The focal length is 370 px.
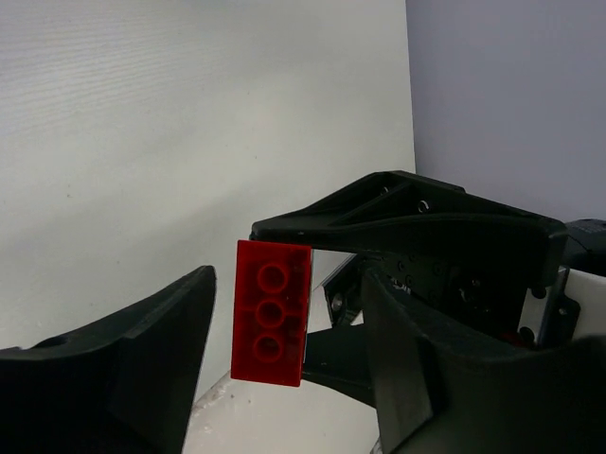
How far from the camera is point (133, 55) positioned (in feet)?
0.962

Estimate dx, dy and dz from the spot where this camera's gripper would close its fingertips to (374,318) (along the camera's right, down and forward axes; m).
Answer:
(0.031, 0.012, -0.026)

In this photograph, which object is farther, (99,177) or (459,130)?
(459,130)

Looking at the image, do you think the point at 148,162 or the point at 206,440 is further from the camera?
the point at 206,440

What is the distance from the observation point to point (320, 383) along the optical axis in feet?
0.614

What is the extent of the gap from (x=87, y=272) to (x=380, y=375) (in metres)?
0.267

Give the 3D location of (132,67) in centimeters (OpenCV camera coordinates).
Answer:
(-13.4, -13.2, 29.4)

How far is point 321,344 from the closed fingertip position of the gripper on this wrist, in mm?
74

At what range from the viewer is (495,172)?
700 millimetres

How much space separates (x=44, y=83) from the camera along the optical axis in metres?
0.251

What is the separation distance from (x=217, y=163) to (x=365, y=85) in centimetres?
29.6

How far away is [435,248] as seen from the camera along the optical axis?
146 mm

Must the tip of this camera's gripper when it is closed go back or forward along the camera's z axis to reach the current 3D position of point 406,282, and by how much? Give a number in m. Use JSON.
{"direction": "forward", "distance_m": 0.054}

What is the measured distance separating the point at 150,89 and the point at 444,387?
0.322 meters

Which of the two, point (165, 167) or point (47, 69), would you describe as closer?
point (47, 69)

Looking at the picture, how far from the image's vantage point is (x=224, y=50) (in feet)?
1.171

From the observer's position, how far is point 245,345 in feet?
0.531

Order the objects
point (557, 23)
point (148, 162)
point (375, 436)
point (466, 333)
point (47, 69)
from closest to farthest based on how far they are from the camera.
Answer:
point (466, 333), point (47, 69), point (148, 162), point (557, 23), point (375, 436)

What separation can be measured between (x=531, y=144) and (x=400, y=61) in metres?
0.272

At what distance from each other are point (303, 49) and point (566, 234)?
396 millimetres

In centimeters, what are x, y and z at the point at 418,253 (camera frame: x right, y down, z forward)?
(4.8, 0.8, 14.9)

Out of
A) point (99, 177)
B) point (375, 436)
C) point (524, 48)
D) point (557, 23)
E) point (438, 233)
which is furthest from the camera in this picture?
point (375, 436)

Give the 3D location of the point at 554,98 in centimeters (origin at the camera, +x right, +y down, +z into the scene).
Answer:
(41.0, -21.5, 58.7)

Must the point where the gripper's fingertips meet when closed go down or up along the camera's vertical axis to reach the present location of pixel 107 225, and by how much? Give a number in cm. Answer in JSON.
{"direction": "up", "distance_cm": 2.3}

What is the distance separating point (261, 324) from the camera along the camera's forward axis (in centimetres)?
15.7

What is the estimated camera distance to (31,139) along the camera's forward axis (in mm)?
251

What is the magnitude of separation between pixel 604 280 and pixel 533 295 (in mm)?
23
